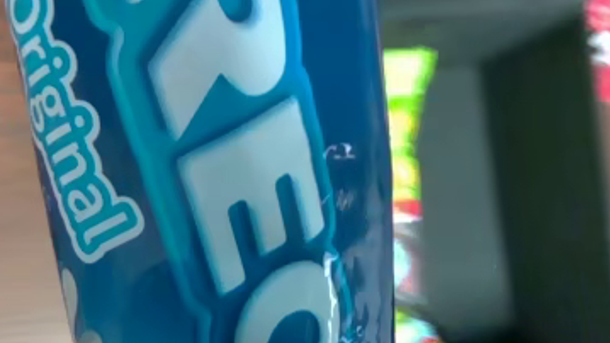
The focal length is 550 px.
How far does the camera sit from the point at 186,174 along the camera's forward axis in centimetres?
5.6

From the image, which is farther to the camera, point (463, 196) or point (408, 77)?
point (463, 196)

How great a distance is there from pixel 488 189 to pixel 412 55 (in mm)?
91

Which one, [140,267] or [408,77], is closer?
[140,267]

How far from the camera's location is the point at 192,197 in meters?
0.057

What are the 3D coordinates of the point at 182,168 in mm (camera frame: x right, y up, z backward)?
(-13, 0, -56)

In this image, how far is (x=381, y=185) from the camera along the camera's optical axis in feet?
0.225

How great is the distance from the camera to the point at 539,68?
0.863 feet

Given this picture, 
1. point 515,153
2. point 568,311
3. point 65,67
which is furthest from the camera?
point 515,153

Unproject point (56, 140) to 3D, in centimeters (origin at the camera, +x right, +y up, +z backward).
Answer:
(-2.7, 0.3, -5.9)

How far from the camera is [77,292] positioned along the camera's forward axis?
0.061m

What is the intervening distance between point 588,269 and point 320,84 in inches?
8.86

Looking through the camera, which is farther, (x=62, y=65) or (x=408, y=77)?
(x=408, y=77)

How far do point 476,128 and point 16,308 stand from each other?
244mm

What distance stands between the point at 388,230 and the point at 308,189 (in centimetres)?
1.6

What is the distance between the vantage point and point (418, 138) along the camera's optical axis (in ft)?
0.955

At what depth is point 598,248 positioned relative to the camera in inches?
9.41

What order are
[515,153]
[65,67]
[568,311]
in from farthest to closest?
[515,153] > [568,311] > [65,67]

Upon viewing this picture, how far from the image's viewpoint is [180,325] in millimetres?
57

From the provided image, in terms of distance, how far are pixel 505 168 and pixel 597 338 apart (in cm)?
9.1

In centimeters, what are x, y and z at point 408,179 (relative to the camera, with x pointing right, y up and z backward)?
(4.9, -0.4, -27.1)

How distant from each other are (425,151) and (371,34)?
23.1 cm

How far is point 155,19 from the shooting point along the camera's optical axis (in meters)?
0.056
